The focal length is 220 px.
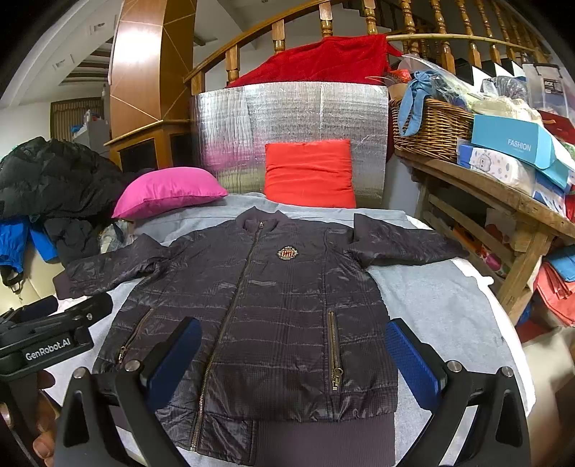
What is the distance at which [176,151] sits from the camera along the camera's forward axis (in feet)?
3.09

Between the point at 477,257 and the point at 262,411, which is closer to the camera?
the point at 262,411

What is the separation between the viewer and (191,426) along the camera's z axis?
188mm

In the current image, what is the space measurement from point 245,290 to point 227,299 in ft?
0.13

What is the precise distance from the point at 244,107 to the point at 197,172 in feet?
1.57

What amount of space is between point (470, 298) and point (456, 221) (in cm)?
70.7

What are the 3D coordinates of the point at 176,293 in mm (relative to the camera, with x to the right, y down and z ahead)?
(-234, 84, 402)

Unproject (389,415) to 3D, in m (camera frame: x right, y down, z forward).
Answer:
(0.116, 0.195, 0.190)

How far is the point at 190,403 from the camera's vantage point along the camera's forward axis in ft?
0.69

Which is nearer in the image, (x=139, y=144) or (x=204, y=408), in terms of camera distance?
(x=204, y=408)

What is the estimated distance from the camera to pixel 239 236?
0.61 metres

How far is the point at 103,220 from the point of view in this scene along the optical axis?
23.38 inches

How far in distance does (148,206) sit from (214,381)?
60.5 centimetres

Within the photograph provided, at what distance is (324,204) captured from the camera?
2.906ft

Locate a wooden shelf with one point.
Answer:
[503, 198]

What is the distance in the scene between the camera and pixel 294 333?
315mm

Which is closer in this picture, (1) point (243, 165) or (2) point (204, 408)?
(2) point (204, 408)

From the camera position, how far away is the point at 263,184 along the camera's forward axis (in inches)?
44.72
